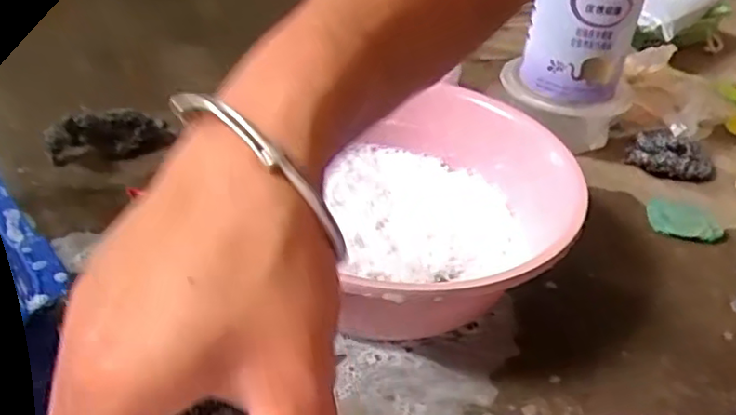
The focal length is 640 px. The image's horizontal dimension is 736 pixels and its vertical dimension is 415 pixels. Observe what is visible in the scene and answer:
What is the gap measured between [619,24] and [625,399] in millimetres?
446

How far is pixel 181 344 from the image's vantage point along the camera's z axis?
0.530 ft

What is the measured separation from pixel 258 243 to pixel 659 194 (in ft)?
2.562

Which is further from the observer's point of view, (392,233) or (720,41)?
(720,41)

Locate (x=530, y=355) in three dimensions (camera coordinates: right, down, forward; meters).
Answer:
(0.148, 0.136, 0.589)

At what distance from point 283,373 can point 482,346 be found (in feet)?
1.476

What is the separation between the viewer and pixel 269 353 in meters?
0.167

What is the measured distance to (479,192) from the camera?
0.712 meters

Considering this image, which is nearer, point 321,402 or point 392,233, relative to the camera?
point 321,402

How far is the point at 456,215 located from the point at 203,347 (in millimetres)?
521

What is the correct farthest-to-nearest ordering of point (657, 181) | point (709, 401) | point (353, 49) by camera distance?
point (657, 181) → point (709, 401) → point (353, 49)

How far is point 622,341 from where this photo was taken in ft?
2.003

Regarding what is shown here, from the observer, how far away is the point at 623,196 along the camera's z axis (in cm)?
82.5

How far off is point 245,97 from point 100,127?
669 mm

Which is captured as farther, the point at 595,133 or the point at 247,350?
the point at 595,133

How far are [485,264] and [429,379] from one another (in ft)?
0.401

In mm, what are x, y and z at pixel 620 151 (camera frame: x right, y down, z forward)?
(355, -79, 907)

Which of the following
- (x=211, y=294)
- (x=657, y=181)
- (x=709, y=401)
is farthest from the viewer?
(x=657, y=181)

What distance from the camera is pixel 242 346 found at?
164 millimetres

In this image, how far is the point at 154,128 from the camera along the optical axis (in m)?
0.819

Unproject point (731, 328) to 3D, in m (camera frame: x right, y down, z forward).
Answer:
(0.358, 0.119, 0.634)

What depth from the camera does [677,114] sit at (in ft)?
2.967

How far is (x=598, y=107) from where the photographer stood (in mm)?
829
